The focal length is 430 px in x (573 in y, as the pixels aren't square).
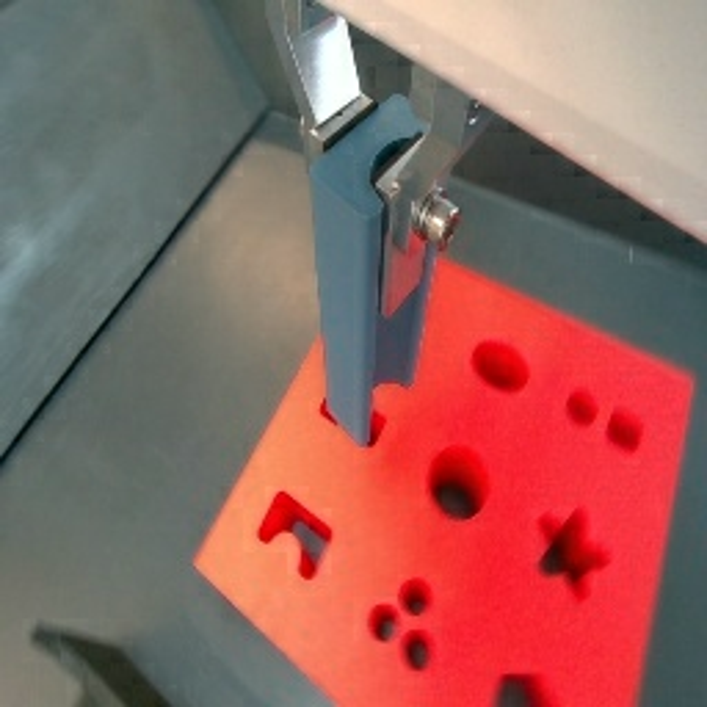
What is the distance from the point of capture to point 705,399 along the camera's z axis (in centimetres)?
31.1

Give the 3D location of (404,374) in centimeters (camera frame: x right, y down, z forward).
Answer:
(2.6, 0.7, 19.2)

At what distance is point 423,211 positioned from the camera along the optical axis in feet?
0.374

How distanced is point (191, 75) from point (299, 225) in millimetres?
182

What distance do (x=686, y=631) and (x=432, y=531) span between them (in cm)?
16.1

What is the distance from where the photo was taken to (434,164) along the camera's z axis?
4.20 inches

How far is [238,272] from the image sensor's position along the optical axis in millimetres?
419

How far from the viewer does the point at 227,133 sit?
48.9cm

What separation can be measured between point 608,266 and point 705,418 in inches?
4.52

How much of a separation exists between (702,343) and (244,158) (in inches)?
17.75

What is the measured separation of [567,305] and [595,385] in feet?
0.324

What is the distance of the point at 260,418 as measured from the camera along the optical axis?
0.352 metres

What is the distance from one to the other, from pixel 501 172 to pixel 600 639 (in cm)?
30.2

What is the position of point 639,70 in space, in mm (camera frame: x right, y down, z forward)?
(40, -29, 58)

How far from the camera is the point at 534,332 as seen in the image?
0.965 ft

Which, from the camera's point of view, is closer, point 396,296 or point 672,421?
point 396,296

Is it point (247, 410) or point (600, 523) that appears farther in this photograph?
point (247, 410)

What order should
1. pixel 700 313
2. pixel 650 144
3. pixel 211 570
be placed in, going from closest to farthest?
pixel 650 144 < pixel 211 570 < pixel 700 313

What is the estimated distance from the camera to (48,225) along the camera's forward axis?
1.274ft

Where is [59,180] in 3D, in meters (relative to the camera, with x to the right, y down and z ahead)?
(-0.265, -0.120, 0.395)

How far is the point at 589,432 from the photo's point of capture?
0.262 metres

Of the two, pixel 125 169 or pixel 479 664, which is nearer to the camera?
pixel 479 664

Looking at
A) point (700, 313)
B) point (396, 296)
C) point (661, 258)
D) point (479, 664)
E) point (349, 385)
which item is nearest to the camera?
point (396, 296)
